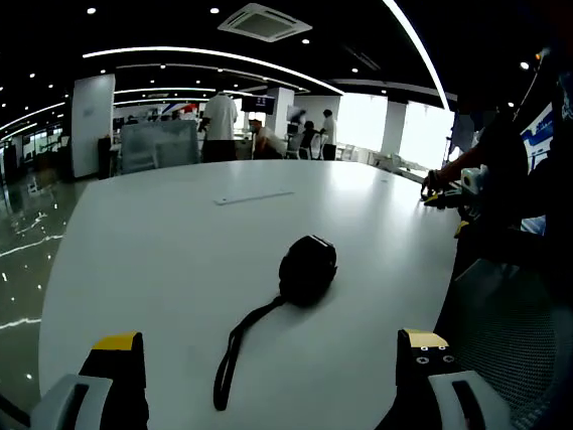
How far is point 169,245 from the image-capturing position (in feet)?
1.188

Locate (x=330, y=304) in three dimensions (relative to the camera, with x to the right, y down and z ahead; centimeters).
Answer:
(6.5, 12.9, 28.5)

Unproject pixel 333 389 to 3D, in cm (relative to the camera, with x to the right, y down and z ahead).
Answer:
(5.1, 18.0, 16.4)

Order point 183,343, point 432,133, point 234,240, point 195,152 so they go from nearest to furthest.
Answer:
point 183,343
point 234,240
point 195,152
point 432,133

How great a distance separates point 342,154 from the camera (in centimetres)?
566.7

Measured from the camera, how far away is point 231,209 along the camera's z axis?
54.6 centimetres

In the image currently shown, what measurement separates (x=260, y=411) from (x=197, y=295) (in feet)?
0.588

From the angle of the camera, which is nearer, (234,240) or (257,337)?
(257,337)

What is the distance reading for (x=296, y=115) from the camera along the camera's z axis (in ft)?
18.510

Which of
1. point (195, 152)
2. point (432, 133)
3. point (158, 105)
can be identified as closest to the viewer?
point (195, 152)

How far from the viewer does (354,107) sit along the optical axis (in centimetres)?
575.7

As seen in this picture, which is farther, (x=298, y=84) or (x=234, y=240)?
(x=298, y=84)

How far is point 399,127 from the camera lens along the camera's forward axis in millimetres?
4934

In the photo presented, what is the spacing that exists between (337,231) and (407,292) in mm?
233

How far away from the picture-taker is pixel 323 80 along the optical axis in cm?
554.6

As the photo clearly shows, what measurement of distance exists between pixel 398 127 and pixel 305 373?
624.5 centimetres

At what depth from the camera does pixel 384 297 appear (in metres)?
0.307

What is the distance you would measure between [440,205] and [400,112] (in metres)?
5.886

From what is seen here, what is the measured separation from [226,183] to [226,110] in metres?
2.221

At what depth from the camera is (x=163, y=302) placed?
23.8 centimetres

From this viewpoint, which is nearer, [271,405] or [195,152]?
[271,405]

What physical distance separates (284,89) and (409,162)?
4.315m

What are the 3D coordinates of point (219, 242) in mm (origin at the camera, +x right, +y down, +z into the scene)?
(-132, 52, 400)
